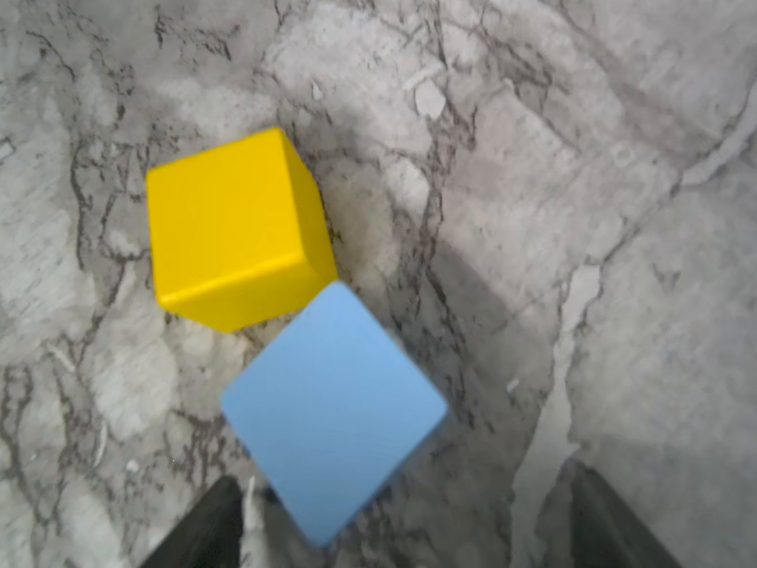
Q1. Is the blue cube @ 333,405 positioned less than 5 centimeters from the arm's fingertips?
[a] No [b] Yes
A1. b

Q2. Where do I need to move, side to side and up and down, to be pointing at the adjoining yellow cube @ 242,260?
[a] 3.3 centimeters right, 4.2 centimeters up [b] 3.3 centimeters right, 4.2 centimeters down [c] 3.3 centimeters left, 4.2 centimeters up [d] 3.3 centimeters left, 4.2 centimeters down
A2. c

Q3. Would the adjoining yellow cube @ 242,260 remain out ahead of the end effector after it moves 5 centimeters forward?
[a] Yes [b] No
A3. b

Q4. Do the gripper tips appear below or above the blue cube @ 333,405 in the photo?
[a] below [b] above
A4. a

